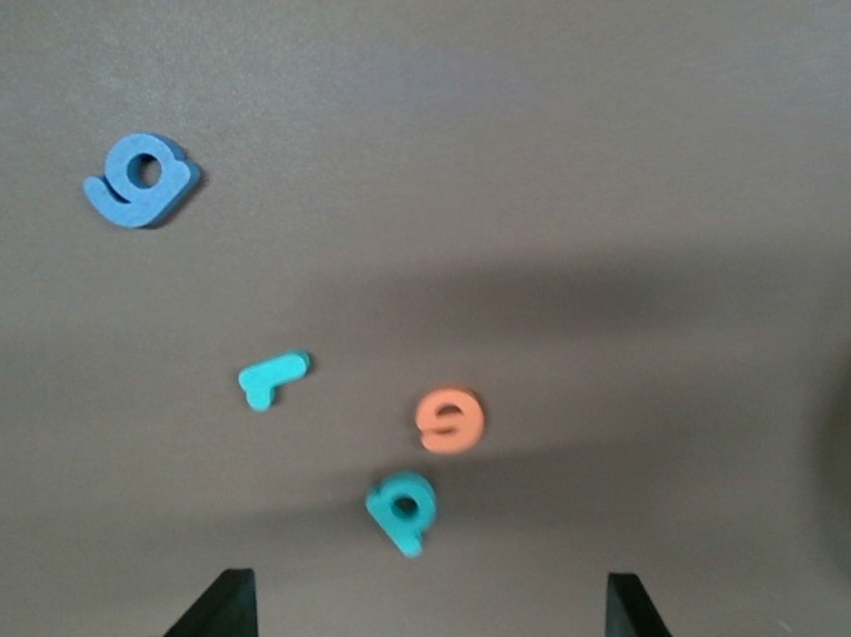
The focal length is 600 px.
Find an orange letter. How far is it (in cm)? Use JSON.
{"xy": [450, 417], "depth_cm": 23.0}
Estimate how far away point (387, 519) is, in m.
0.239
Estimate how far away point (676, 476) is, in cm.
25.3
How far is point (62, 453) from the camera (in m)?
0.228
